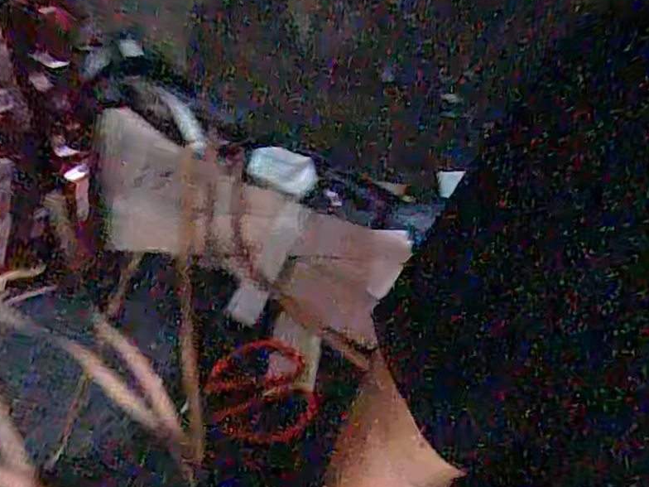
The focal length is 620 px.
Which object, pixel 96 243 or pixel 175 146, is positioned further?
pixel 175 146

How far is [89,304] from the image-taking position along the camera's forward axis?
70.3 cm

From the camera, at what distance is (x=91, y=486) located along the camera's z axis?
0.580 meters

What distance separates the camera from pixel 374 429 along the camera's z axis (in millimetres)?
611

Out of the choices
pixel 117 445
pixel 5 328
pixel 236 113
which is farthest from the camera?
pixel 236 113

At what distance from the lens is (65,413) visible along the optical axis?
0.625 meters

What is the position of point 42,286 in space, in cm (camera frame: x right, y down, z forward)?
(-33.1, 5.1, 70.8)

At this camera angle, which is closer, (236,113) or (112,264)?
(112,264)

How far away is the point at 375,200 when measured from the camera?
2.531 ft

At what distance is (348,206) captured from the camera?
0.788 meters

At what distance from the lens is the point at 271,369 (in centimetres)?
69.1

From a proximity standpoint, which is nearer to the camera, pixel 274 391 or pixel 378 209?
pixel 274 391

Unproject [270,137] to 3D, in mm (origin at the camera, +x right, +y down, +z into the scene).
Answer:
(-77, -149, 871)

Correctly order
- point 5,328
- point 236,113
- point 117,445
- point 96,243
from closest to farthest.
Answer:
point 117,445 → point 5,328 → point 96,243 → point 236,113

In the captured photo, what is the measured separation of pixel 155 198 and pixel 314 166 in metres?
0.219

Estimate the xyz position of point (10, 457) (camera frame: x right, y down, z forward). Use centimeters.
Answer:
(-31.1, 21.2, 59.6)

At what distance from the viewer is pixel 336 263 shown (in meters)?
0.740

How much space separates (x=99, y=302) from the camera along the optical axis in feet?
2.317

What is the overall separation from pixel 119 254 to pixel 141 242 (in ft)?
0.105

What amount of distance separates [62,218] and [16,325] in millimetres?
142

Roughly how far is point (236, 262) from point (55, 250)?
0.219m

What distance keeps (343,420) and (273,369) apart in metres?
0.104

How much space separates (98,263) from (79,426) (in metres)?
0.204
